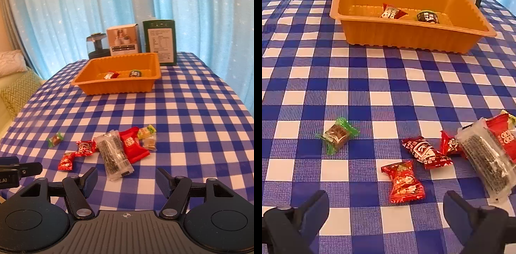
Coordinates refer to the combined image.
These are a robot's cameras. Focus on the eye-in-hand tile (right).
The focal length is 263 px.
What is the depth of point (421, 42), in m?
0.421
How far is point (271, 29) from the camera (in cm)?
43.3
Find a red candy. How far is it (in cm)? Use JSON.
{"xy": [392, 11], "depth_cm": 44.7}
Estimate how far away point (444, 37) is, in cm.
41.1
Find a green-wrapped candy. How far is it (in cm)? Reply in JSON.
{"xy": [338, 134], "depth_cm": 27.6}
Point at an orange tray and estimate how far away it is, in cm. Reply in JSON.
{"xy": [412, 41], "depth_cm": 41.6}
